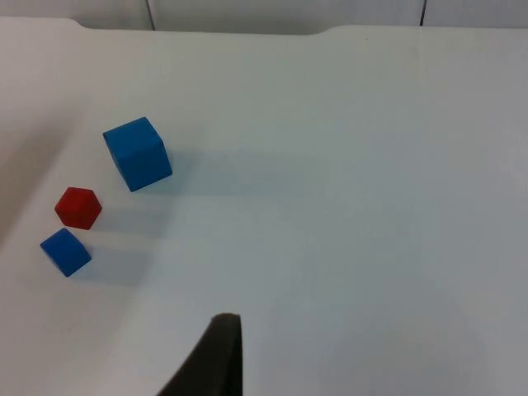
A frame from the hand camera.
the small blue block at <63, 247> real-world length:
4.0 cm
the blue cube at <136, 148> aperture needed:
5.1 cm
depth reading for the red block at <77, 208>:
49.8 cm
